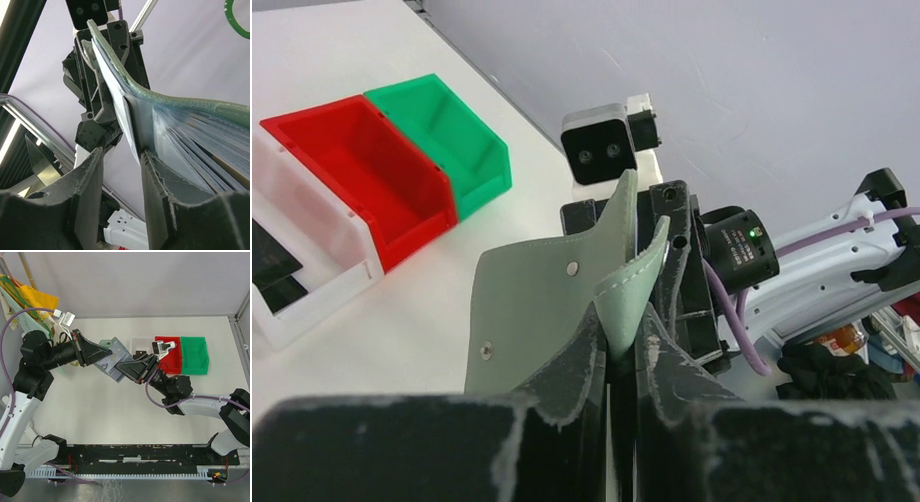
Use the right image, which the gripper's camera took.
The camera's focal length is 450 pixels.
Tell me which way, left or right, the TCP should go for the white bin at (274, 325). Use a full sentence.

With respect to the fingers, the white bin at (274, 325) is located on the left.

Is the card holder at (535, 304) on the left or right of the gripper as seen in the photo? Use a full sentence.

The side of the gripper that the card holder at (535, 304) is on is the left.

